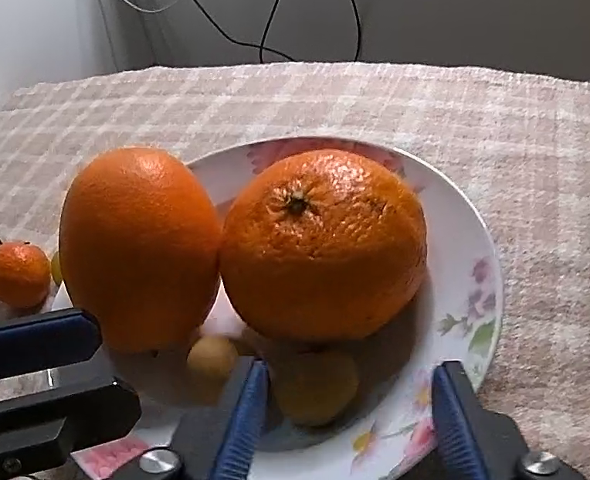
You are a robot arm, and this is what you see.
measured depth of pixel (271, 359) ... 17.0 centimetres
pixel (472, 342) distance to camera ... 14.0 centimetres
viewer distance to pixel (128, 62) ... 73.3 centimetres
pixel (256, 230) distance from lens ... 15.2 centimetres
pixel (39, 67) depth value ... 57.1 centimetres
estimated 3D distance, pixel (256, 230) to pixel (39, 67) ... 59.6 centimetres
